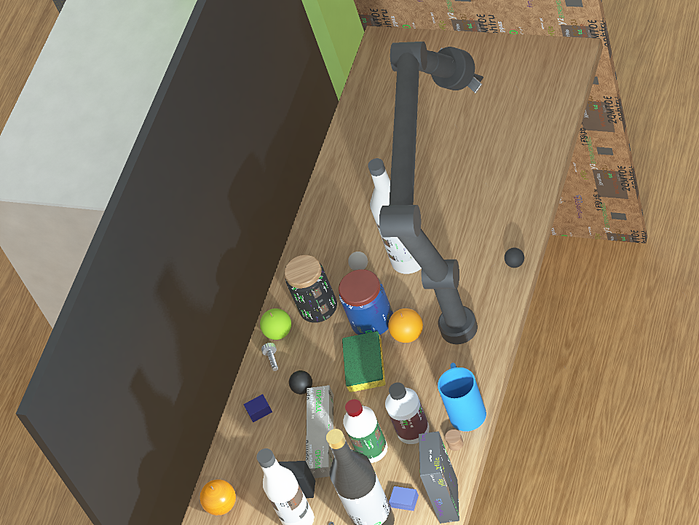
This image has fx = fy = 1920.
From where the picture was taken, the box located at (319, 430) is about 12 ft away.
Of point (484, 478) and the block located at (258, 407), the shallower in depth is the block located at (258, 407).
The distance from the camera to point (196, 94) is 13 ft.
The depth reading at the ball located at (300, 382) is 12 ft.
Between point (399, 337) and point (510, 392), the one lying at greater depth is point (510, 392).
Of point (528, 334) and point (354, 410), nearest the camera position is point (354, 410).
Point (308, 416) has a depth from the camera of 12 ft.
